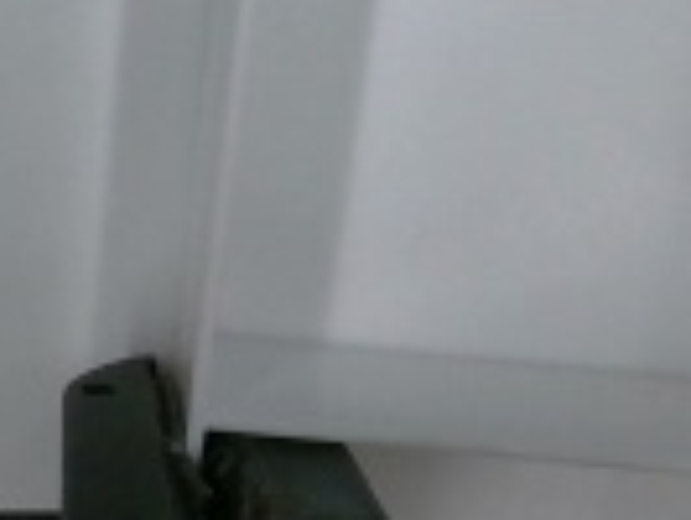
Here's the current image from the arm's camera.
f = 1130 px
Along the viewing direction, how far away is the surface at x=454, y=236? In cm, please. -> 15.2
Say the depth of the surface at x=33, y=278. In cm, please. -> 15.5
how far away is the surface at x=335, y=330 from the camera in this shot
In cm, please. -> 15.5
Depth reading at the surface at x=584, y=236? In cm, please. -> 15.3
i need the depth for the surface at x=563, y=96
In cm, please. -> 15.8
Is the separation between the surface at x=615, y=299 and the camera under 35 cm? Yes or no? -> yes
